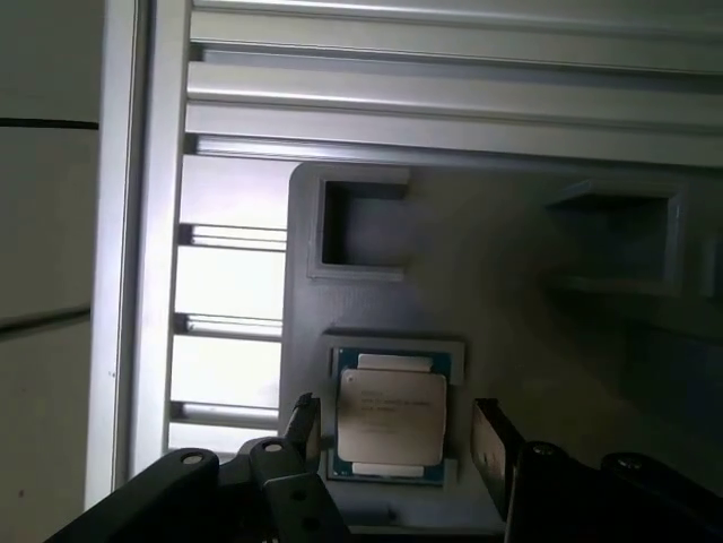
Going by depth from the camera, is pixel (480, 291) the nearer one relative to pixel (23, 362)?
Yes.

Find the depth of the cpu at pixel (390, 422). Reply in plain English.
The estimated depth of the cpu at pixel (390, 422) from the camera is 17.5 centimetres.

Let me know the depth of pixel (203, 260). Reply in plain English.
Pixel (203, 260) appears at a camera distance of 19.6 centimetres.

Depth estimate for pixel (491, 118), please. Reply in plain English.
The depth at pixel (491, 118) is 19.2 centimetres.

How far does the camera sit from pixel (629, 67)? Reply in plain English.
The depth at pixel (629, 67) is 18.9 centimetres.

